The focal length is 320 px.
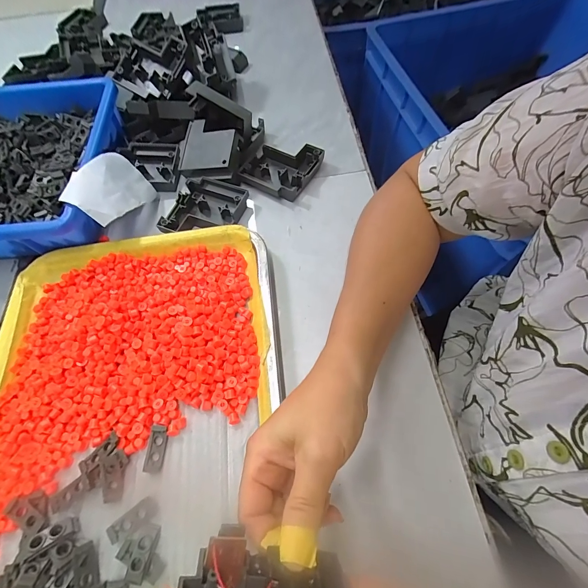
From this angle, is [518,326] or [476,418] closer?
[518,326]

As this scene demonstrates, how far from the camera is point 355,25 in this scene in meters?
0.693

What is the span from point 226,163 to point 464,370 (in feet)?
1.168

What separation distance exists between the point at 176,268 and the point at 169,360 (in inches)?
4.03

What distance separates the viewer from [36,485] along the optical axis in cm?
25.6

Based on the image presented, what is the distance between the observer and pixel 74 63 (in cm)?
41.4

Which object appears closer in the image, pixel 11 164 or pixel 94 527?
pixel 94 527

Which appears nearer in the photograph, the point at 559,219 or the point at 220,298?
the point at 559,219

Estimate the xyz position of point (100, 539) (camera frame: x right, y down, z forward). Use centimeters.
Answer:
(-14.4, 18.4, 24.1)

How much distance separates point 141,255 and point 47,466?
204 millimetres

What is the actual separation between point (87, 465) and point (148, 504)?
0.060 meters

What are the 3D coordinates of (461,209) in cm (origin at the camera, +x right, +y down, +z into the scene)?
(13.3, -6.7, 25.6)

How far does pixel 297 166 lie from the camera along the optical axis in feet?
1.327

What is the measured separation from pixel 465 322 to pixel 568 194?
235 millimetres

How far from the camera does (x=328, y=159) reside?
418 millimetres

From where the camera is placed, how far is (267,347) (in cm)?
28.5

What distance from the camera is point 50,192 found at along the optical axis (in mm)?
364

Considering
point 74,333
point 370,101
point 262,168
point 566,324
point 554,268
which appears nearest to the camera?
point 566,324

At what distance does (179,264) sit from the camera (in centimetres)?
34.4

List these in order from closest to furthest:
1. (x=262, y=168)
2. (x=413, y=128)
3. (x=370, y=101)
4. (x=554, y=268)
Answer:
(x=554, y=268) → (x=262, y=168) → (x=413, y=128) → (x=370, y=101)

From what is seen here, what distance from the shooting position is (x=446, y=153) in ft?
0.833

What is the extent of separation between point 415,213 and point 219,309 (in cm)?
19.9

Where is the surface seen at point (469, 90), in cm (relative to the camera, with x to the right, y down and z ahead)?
(44.6, -51.9, 82.2)
